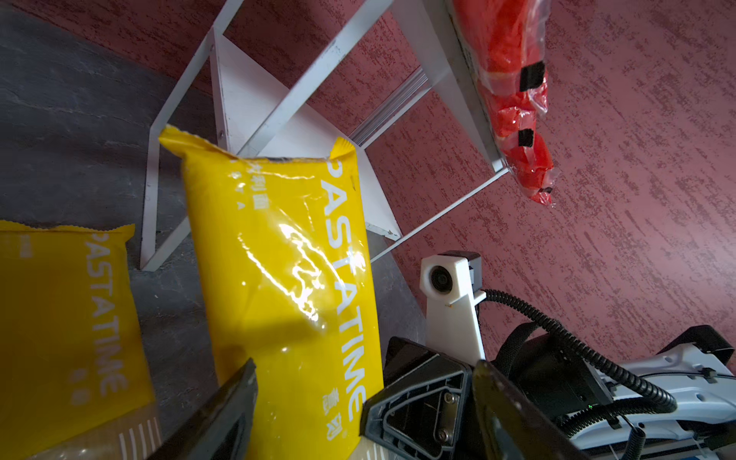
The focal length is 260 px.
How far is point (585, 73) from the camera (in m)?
0.619
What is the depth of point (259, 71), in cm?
32.1
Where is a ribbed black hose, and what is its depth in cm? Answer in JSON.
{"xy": [637, 436], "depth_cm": 24.6}
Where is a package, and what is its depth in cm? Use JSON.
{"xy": [274, 213], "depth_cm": 10.4}
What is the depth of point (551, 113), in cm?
65.1
